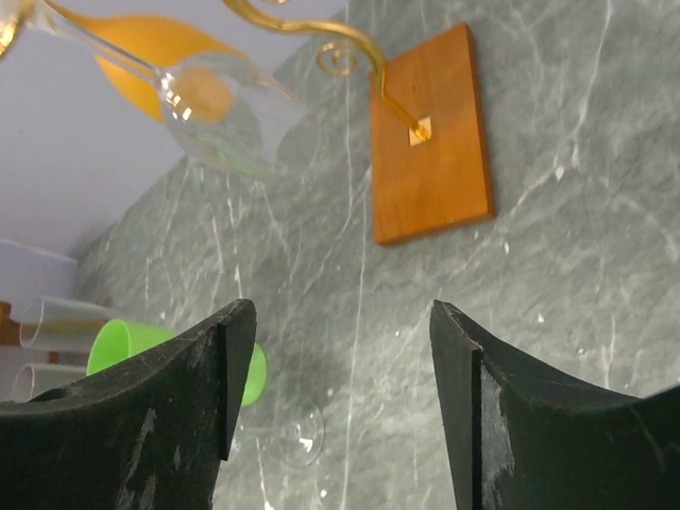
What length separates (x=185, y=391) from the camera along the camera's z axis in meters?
0.09

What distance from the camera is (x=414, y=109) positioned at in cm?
46.8

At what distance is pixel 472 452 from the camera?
0.301 feet

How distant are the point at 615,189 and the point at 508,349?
31.1 cm

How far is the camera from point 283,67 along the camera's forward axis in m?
0.68

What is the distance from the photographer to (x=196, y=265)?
697 millimetres

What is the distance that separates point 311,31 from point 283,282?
30.3cm

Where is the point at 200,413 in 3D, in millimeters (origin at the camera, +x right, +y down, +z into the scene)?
(-30, 34, 99)

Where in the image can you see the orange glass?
[151, 48]

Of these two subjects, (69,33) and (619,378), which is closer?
(69,33)

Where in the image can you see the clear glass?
(233,119)

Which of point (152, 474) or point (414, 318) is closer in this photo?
point (152, 474)

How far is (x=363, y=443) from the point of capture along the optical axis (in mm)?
432

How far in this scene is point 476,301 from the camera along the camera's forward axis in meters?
0.40

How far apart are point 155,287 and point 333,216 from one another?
38.0 cm

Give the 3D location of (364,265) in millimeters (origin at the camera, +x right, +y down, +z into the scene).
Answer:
(27, 10, 486)

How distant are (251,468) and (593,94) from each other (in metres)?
0.51

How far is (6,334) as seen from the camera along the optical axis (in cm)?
77.5

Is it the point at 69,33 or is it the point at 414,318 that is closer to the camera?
the point at 69,33
